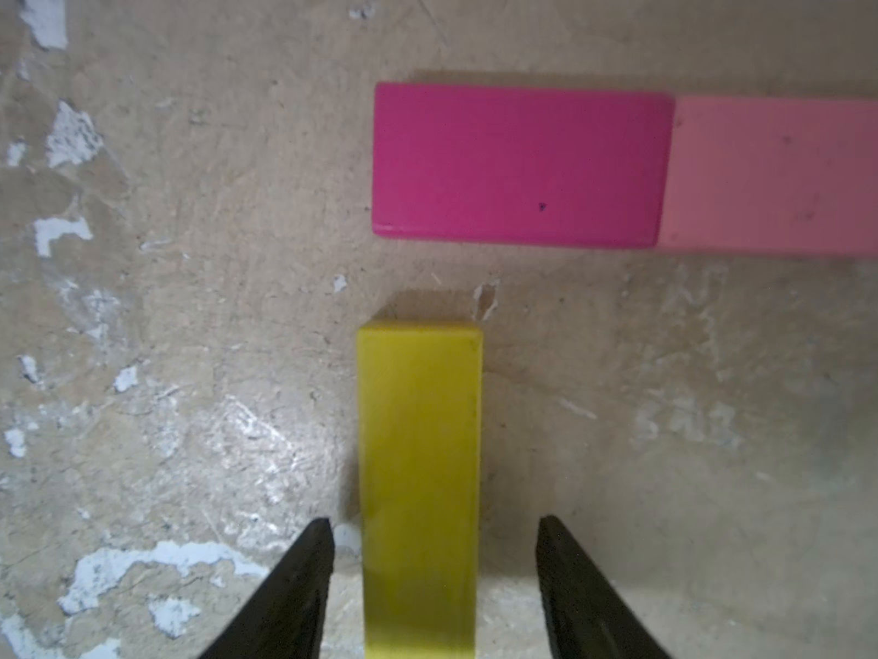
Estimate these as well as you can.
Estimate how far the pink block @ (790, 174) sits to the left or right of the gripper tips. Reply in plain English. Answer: I need to move sideways to line up with the pink block @ (790, 174), and the move is 7.2 cm to the right.
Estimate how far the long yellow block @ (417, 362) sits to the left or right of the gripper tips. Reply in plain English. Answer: I need to move sideways to line up with the long yellow block @ (417, 362), and the move is 0.4 cm to the left.
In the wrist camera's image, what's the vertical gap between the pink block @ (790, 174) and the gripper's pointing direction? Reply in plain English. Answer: In the gripper frame, the vertical correction needed to align with the pink block @ (790, 174) is 8.0 cm up.
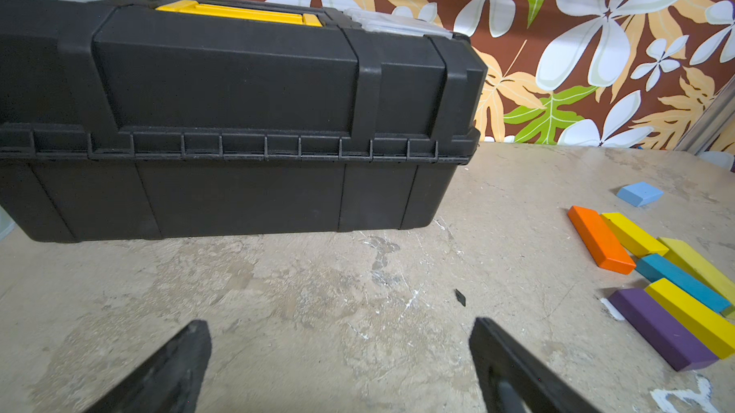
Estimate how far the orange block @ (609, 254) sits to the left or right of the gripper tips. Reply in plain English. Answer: I need to move sideways to line up with the orange block @ (609, 254), and the move is 28.3 cm to the right.
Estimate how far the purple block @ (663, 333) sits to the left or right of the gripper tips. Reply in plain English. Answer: I need to move sideways to line up with the purple block @ (663, 333), and the move is 26.1 cm to the right.
